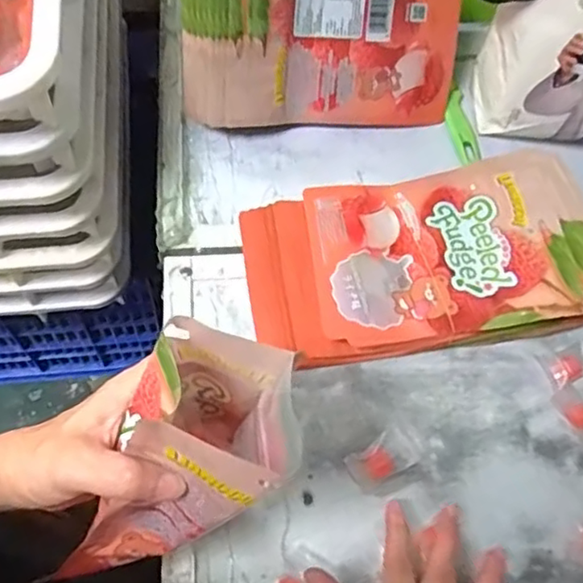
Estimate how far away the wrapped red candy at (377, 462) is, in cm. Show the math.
Edges: (356, 483), (414, 442)
Real span ≈ 5.7 cm
Apparent span = √((414 - 356)² + (483 - 442)²) = 71 px
Focal length ≈ 630 px
Depth = focal length × real span / apparent span = 630 × 5.7 / 71 = 50.6 cm
